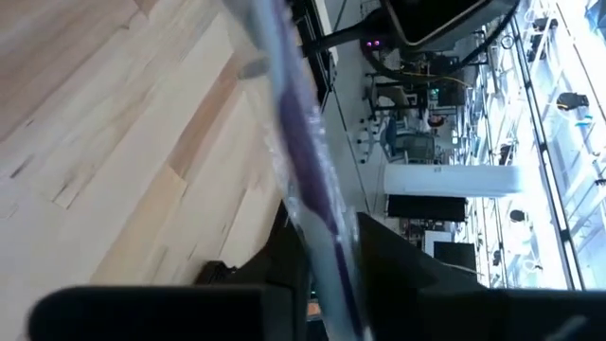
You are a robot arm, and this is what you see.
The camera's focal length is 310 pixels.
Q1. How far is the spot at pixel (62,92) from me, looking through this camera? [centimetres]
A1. It's roughly 20.3 centimetres from the lens.

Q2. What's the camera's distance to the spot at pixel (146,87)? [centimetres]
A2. 26.3 centimetres or so.

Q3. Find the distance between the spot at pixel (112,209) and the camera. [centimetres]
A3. 23.7 centimetres or so.

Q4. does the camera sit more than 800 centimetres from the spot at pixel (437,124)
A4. no

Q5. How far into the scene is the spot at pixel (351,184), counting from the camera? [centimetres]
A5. Close to 424.9 centimetres.

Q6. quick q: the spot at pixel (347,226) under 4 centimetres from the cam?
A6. no

